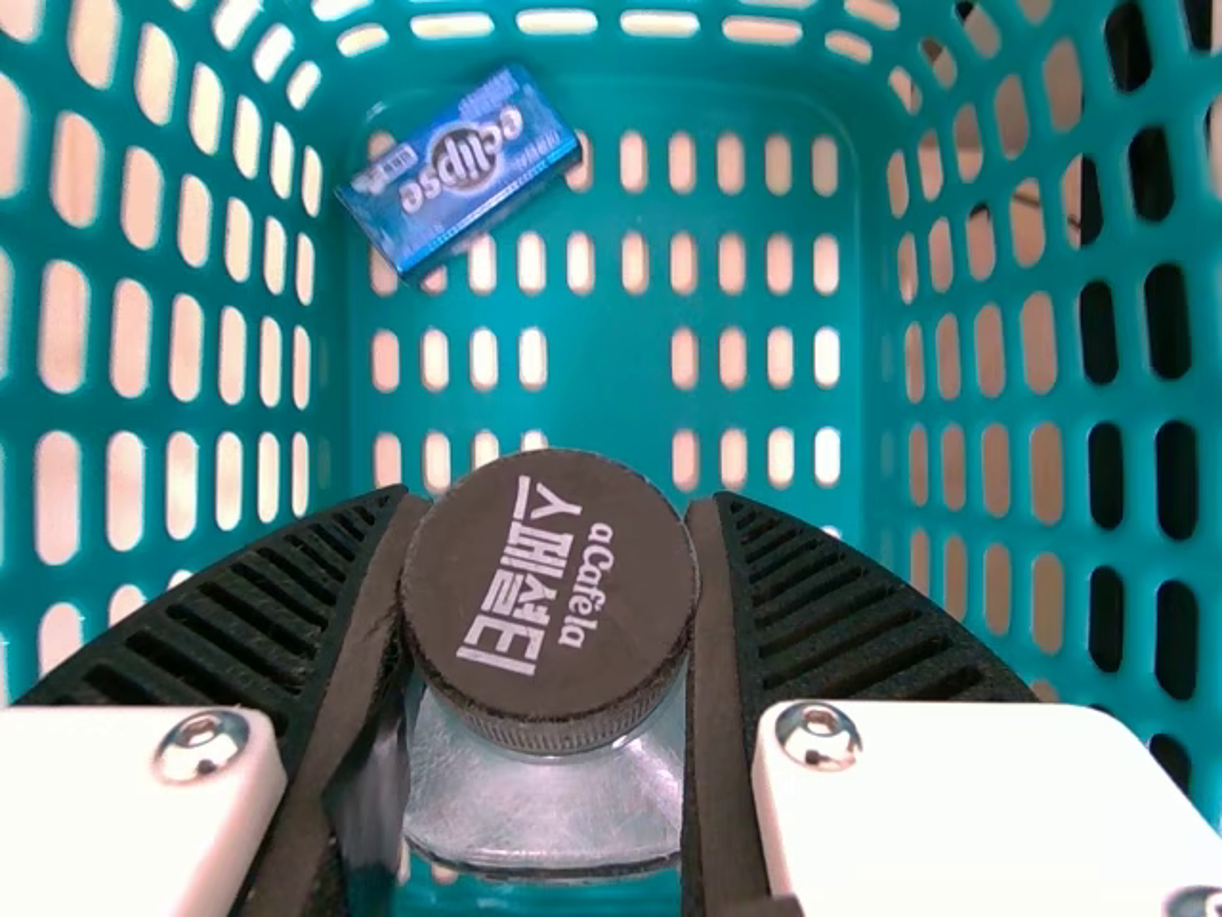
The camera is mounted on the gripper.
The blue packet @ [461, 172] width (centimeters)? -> 3.8 cm
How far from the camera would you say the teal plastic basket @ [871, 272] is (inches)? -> 10.7 in
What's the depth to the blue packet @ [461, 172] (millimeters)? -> 247 mm
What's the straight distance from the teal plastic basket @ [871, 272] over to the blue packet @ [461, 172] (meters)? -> 0.150 m
